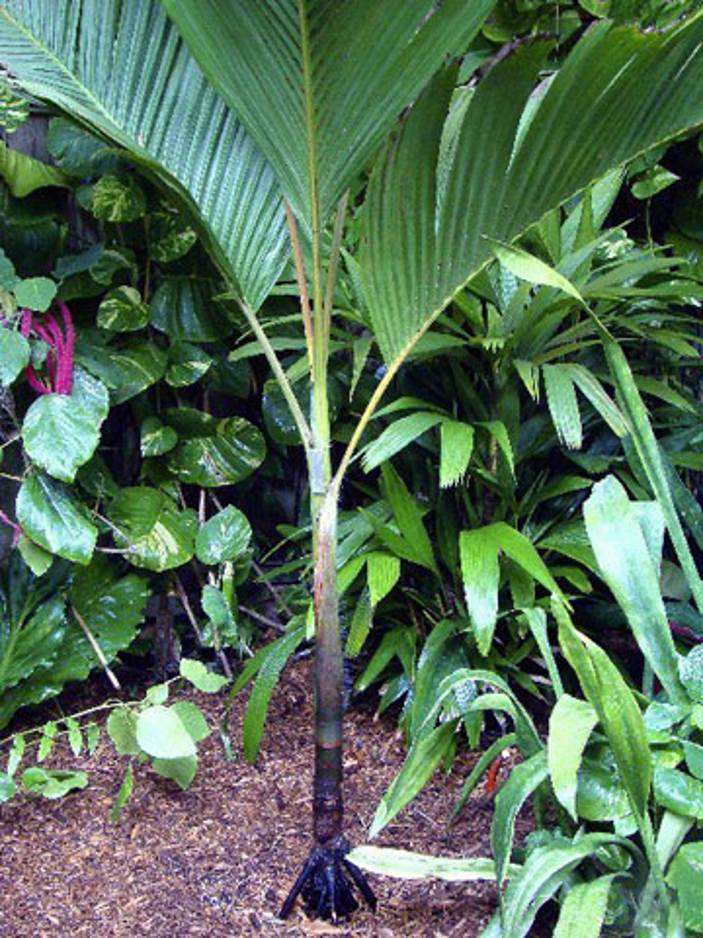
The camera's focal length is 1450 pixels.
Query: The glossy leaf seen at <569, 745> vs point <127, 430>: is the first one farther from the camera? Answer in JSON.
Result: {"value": false}
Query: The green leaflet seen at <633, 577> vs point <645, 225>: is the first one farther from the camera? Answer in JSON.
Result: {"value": false}
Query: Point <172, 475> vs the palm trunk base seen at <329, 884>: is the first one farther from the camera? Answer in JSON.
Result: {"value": true}
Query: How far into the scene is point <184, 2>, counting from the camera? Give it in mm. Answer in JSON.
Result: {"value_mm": 2430}
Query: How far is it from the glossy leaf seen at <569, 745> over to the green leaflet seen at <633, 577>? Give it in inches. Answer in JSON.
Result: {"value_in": 13.7}
